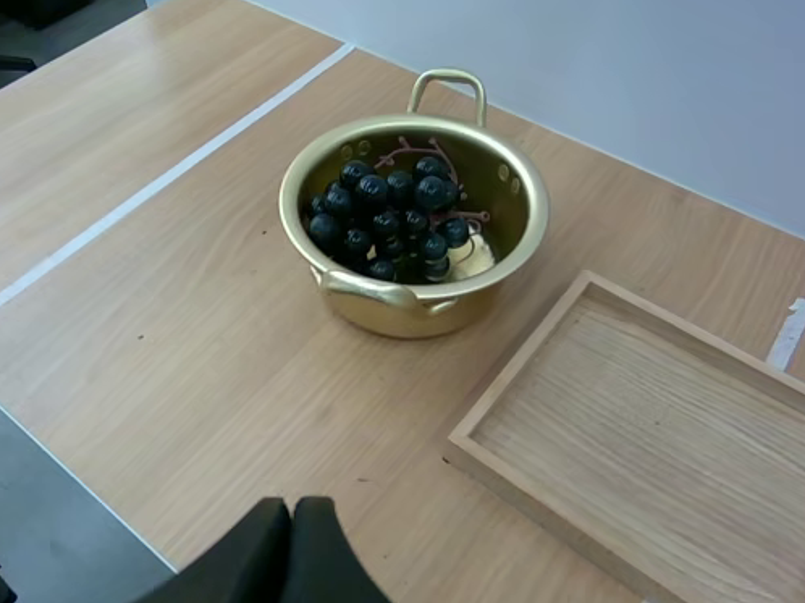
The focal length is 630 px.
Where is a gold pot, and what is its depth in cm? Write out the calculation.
Location: (501, 178)
Edge pixels: (362, 120), (479, 315)
Size in the image = √((479 − 362)² + (315 − 120)²) = 227 px
Physical size ≈ 15.9 cm
Distance from the camera = focal length × physical size / size in the image = 630 × 15.9 / 227 = 44.1 cm
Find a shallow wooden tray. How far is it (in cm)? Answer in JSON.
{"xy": [695, 469], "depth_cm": 35.0}
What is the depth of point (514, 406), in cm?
37.5
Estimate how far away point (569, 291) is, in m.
0.404
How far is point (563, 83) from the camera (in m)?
0.500
